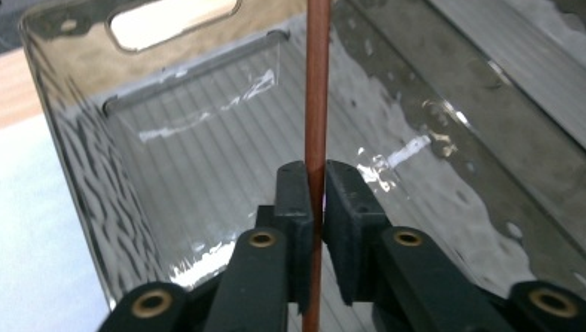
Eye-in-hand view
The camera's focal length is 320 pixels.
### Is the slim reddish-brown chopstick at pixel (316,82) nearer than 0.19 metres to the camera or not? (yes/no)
yes

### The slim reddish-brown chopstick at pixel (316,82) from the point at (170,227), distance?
~0.138 metres

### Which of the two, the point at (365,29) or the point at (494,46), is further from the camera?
the point at (494,46)

